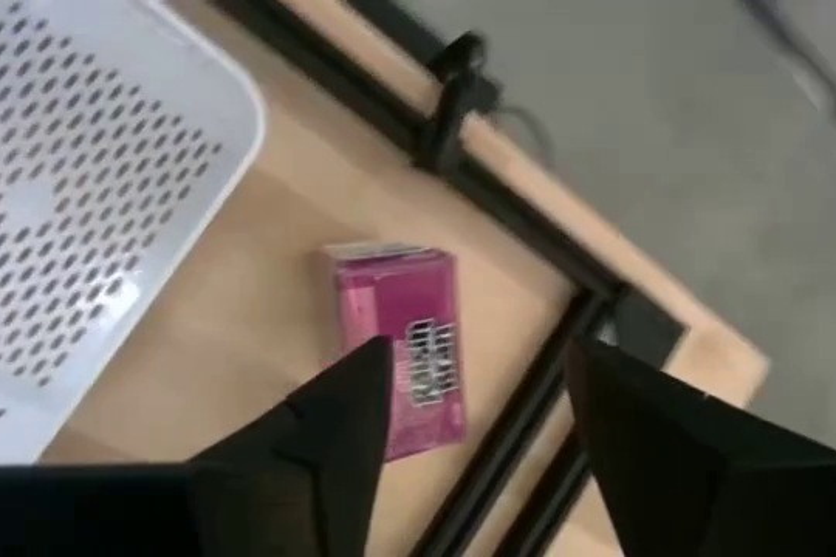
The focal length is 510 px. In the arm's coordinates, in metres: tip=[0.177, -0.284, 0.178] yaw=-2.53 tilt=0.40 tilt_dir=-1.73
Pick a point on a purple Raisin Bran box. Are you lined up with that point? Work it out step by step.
Purple Raisin Bran box: at (395, 277)
Spot straight below the gripper: (421, 318)
Error right in the picture ≈ -0.010 m
Error up in the picture ≈ 0.014 m
Picture right, in the arm's axes = (cos(yaw), sin(yaw)) = (cos(-2.53), sin(-2.53)) = (-0.819, -0.574)
Picture up, in the arm's axes = (-sin(yaw), cos(yaw)) = (0.574, -0.819)
Move = error right × picture right + error up × picture up = -0.010 × (-0.819, -0.574) + 0.014 × (0.574, -0.819) = (0.016, -0.006) m
Goal = tip + move = (0.177, -0.284) + (0.016, -0.006) = (0.193, -0.290) m
Distance to move = √(0.016² + (-0.006)²) = 0.017 m
Lined up (within 0.02 m)? 0.017 < 0.02, so yes
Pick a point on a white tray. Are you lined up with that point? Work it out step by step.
White tray: at (107, 110)
Spot straight below the gripper: (421, 318)
Error right in the picture ≈ -0.127 m
Error up in the picture ≈ 0.088 m
Picture right, in the arm's axes = (cos(yaw), sin(yaw)) = (cos(-2.53), sin(-2.53)) = (-0.819, -0.574)
Picture up, in the arm's axes = (-sin(yaw), cos(yaw)) = (0.574, -0.819)
Move = error right × picture right + error up × picture up = -0.127 × (-0.819, -0.574) + 0.088 × (0.574, -0.819) = (0.155, 0.001) m
Goal = tip + move = (0.177, -0.284) + (0.155, 0.001) = (0.332, -0.283) m
Distance to move = √(0.155² + 0.001²) = 0.155 m
Lined up (within 0.02 m)? 0.155 ≥ 0.02, so no
